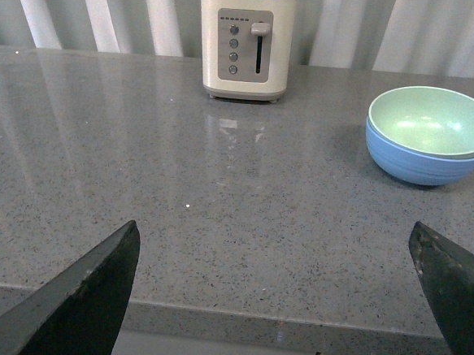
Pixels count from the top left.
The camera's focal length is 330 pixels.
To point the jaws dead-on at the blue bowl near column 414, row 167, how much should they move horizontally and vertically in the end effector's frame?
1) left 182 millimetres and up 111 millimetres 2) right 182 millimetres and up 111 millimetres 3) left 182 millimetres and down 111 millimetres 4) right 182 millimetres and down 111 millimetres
4) right 182 millimetres and down 111 millimetres
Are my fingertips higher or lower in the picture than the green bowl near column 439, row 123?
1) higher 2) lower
2) lower
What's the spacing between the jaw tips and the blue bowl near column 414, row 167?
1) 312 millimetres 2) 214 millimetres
1) 312 millimetres
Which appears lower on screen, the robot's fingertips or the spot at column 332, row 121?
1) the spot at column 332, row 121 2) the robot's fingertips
2) the robot's fingertips
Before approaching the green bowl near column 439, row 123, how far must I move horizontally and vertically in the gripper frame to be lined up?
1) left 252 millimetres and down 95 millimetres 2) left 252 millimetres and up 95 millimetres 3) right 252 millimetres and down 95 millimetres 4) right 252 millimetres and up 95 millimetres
3) right 252 millimetres and down 95 millimetres
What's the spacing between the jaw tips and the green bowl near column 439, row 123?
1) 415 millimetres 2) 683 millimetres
1) 415 millimetres
